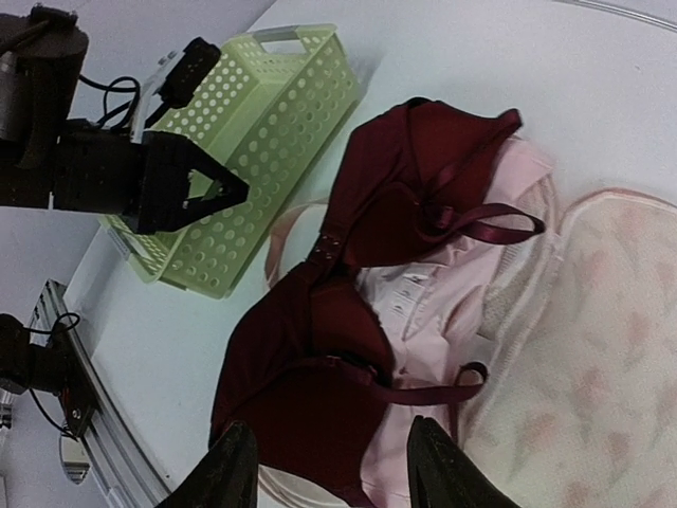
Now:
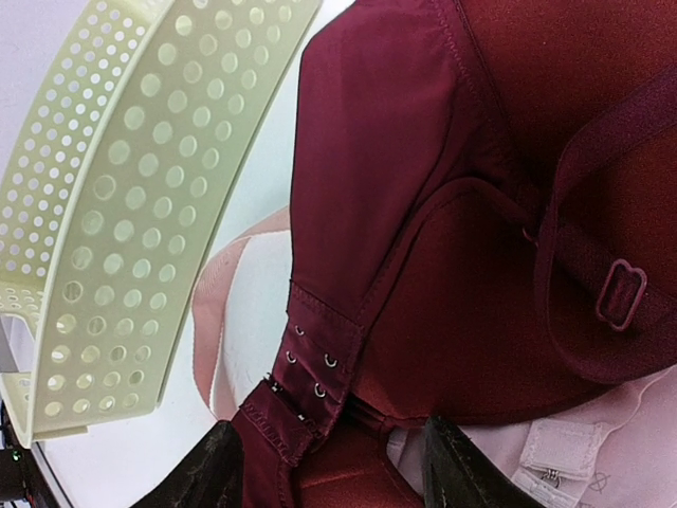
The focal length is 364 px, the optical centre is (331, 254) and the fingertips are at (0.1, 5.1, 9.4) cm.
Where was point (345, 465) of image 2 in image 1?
[334, 285]
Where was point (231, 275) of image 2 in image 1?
[293, 223]
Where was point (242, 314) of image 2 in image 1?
[295, 240]
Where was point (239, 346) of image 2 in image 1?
[289, 254]
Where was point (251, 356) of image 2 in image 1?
[295, 257]
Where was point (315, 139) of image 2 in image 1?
[349, 161]
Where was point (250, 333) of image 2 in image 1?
[297, 248]
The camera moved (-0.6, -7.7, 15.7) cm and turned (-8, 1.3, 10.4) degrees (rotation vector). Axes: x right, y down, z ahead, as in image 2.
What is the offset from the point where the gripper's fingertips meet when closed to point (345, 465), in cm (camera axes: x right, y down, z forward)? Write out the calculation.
In image 1: (334, 285)
Lens distortion: too large to triangulate
Depth by eye ≈ 9.6 cm
Right of the camera ≈ 0.4 cm
Down from the camera ≈ 6.3 cm
From the fingertips = (right, down, depth) - fingertips = (0.4, 6.3, 9.6) - (0.1, 5.1, 9.4) = (0.3, 1.2, 0.2) cm
If I closed now, would that point be between the fingertips? maybe
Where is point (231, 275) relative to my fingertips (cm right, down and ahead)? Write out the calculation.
In image 1: (293, 223)
Lens distortion: small
Without the rotation = (293, 223) rotated by (8, -1.3, -10.4) degrees = (274, 179)
Shift in y = 179 - 275 = -96 px
Pixels from centre = 179 - 254 = -75 px
Depth = (focal length × move down - pixels from centre × move ahead) / shift = (364 × (-7.7) - (-75) × 15.7) / (-96) = (-2802.8 - (-1177.5)) / (-96) = -1625.3 / (-96) = 16.9 cm
Right of the camera ≈ -4.8 cm
Down from the camera ≈ 1.0 cm
From the fingertips = (right, down, depth) - fingertips = (-4.8, 1.0, 16.9) - (0.1, 5.1, 9.4) = (-4.9, -4.1, 7.5) cm
If I closed now, would that point be between the fingertips? no
